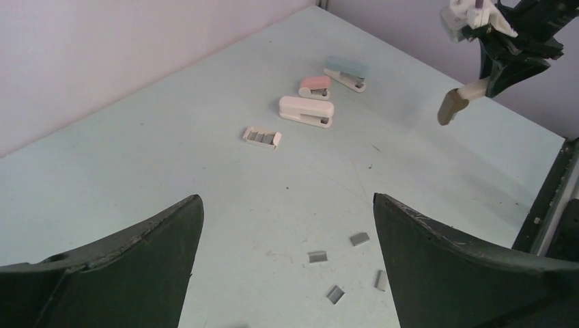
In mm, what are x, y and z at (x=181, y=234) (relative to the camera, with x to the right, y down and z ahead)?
(-44, 28, 119)

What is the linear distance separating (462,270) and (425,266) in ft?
0.070

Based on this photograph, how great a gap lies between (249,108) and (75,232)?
35.7cm

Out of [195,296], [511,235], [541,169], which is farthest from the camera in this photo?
[541,169]

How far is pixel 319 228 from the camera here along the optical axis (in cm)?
45.8

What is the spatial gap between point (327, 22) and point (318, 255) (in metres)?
0.645

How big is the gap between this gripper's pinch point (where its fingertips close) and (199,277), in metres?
0.316

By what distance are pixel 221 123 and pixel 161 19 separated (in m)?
0.227

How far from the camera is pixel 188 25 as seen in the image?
60.4 cm

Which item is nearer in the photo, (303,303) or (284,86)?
(303,303)

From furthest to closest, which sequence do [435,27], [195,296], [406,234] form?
[435,27]
[195,296]
[406,234]

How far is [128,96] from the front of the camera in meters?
0.591

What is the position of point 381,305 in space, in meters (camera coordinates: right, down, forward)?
(0.124, 0.192, 0.400)

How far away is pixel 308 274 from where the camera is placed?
1.369ft

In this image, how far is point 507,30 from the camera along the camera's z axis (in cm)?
33.8

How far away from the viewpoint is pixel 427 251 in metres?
0.091

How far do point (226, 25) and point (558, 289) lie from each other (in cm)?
74.2

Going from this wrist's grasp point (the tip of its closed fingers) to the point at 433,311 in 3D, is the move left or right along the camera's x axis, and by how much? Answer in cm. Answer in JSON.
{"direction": "right", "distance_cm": 4.4}

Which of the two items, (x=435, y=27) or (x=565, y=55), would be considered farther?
(x=435, y=27)

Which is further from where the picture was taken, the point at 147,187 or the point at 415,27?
the point at 415,27

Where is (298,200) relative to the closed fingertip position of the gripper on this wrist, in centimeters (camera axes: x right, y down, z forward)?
(1.3, 4.1, 33.4)

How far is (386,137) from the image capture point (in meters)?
0.576

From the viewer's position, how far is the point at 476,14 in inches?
12.28

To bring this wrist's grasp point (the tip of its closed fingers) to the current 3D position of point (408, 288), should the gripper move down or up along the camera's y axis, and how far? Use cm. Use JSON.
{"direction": "down", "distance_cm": 2.7}

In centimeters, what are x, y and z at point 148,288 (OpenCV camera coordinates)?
(-4.5, 3.9, 9.2)

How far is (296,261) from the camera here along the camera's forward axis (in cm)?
42.6

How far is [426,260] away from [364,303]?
0.353m
